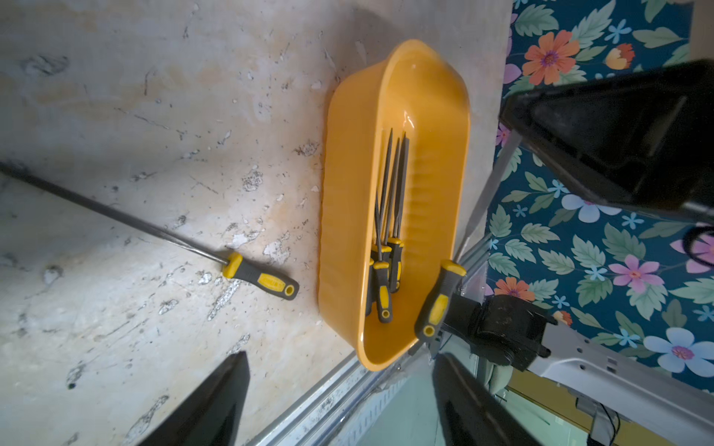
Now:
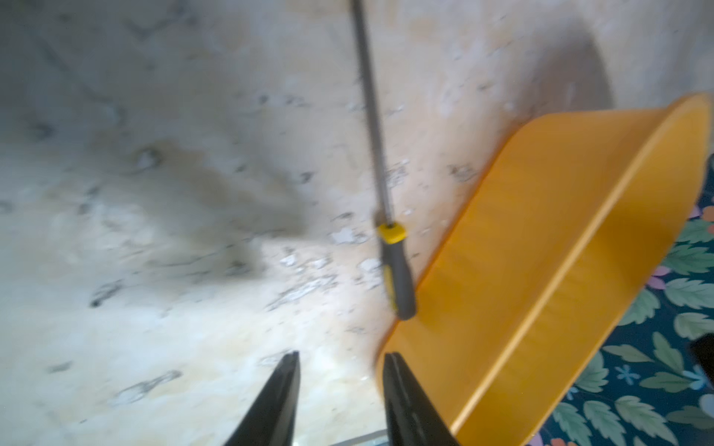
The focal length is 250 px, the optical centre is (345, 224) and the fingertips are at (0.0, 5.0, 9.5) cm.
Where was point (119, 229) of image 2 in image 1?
[58, 329]
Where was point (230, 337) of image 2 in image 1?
[192, 352]
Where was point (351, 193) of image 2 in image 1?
[225, 210]
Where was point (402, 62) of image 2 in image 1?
[210, 105]
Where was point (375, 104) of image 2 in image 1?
[205, 144]
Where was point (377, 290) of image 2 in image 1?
[289, 261]
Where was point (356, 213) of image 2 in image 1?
[238, 221]
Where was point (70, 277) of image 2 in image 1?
[41, 379]
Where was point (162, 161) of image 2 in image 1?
[63, 269]
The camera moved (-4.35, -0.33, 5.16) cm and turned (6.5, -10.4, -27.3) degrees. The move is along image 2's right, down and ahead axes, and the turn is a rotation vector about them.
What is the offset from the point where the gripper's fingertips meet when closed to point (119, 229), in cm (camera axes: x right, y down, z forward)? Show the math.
In image 1: (58, 329)
Lens distortion: small
With the camera's turn undone = (58, 329) rotated by (-6.5, 10.4, 27.3) degrees = (122, 226)
Parallax in x = 122 - 119 = 3 px, too small to triangulate
Estimated depth ~ 8.9 cm
Right of the camera = (x - centre x) * depth / focal length = (119 - 345) * 8.9 / 250 = -8.0 cm
Down from the camera = (y - centre y) * depth / focal length = (229 - 224) * 8.9 / 250 = 0.2 cm
From the fingertips = (right, down, depth) - fingertips = (-8.0, 0.2, 8.9) - (0.0, 5.0, 9.5) = (-8.0, -4.8, -0.6) cm
Would the fingertips close on that exact spot? no
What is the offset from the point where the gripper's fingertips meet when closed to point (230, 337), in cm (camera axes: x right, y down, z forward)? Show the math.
In image 1: (192, 352)
Lens distortion: small
With the camera's turn undone = (192, 352) rotated by (-6.5, 10.4, 27.3) degrees = (198, 301)
Parallax in y = 301 - 337 = -36 px
Pixels from centre = 301 - 224 = 77 px
Depth = (focal length * move down - pixels from centre * move ahead) / parallax = (250 * (-0.33) - 77 * 5.16) / (-36) = (-82.5 - 397.32) / (-36) = -479.82 / (-36) = 13.3 cm
Right of the camera ~ -6.1 cm
Down from the camera ~ 5.6 cm
From the fingertips = (right, down, depth) - fingertips = (-6.1, 5.6, 13.3) - (0.0, 5.0, 9.5) = (-6.1, 0.6, 3.8) cm
Would the fingertips close on that exact spot? no
